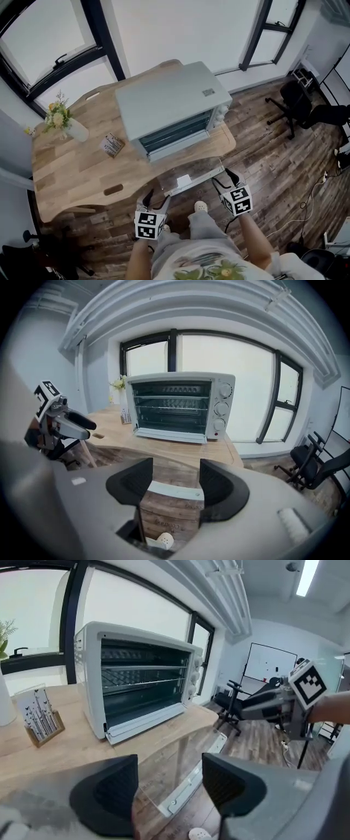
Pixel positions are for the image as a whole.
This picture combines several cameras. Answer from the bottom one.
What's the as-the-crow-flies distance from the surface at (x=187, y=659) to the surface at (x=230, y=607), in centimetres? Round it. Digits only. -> 201
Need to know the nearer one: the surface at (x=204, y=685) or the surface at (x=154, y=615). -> surface at (x=154, y=615)
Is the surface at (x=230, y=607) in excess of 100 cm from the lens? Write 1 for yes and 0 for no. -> 1
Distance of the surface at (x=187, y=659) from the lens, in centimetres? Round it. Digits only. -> 42
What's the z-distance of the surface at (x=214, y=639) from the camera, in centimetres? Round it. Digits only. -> 234
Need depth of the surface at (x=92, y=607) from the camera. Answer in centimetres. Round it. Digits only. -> 66
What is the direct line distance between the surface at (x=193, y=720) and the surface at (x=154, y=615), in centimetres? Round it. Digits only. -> 138
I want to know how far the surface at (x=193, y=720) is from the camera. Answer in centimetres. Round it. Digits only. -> 43
